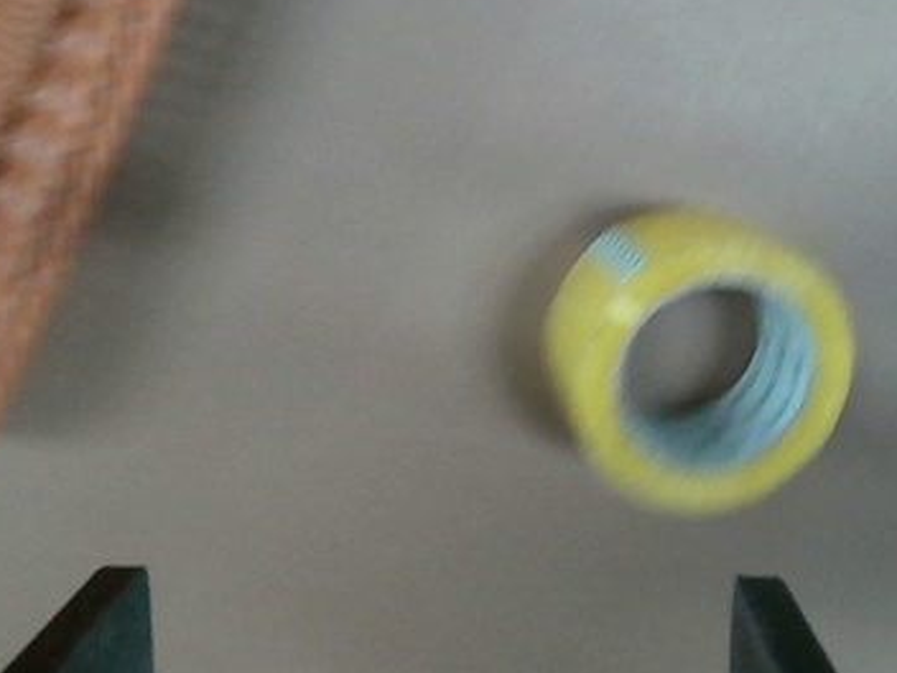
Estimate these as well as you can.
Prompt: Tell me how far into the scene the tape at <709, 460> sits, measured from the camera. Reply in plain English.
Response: The picture puts the tape at <709, 460> at a depth of 38.3 cm.

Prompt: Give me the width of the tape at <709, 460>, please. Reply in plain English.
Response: The physical width of the tape at <709, 460> comes out to 11.6 cm.

